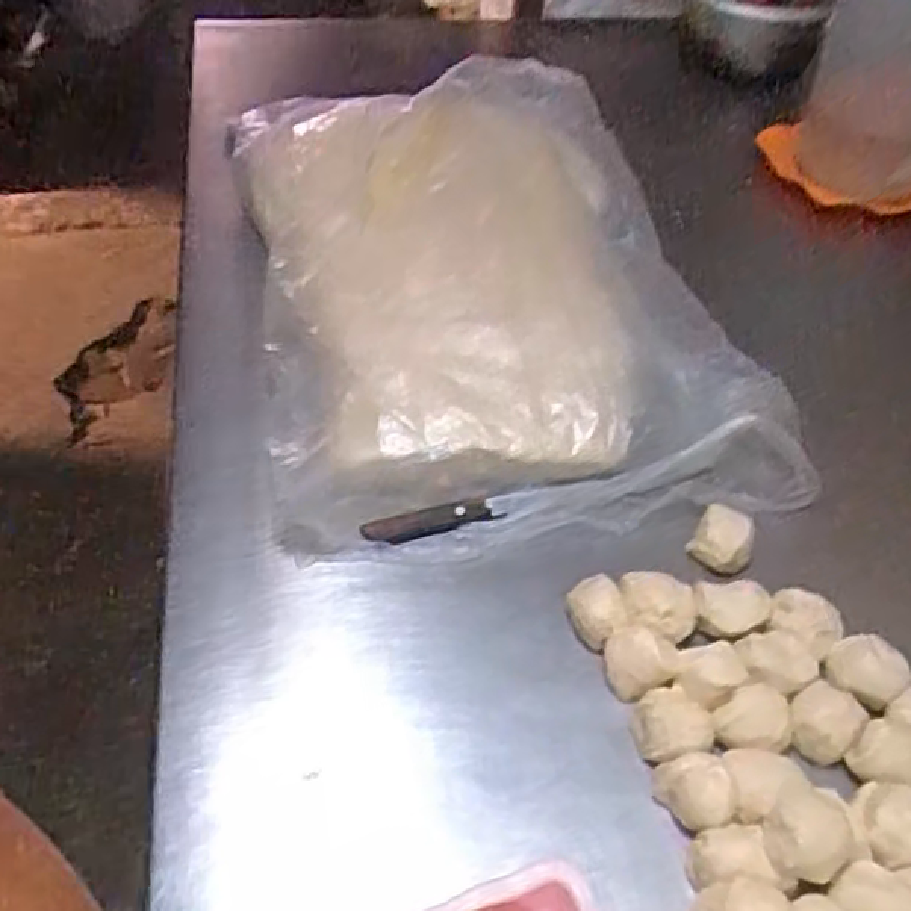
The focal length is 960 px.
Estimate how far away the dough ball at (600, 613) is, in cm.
63.6
